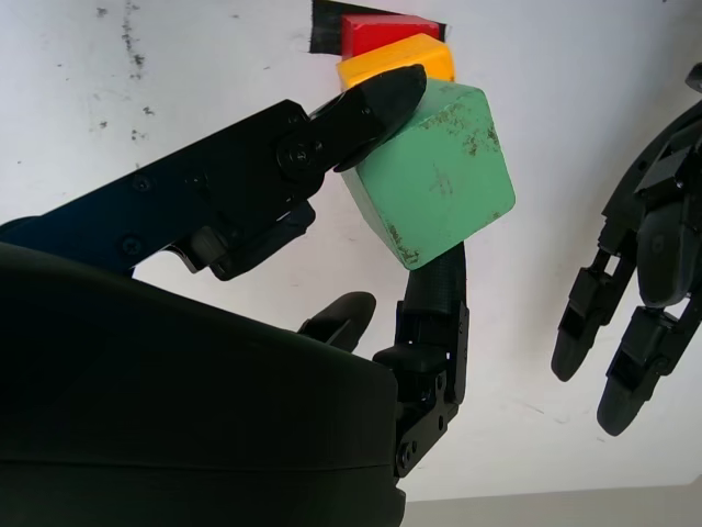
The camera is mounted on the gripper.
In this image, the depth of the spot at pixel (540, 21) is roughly 28.0 cm.
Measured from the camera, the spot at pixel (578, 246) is 39.8 cm away.
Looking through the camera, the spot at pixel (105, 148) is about 28.6 cm away.
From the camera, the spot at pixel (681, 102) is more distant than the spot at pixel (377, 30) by 10.1 cm.
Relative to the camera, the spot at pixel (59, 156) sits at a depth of 28.4 cm.
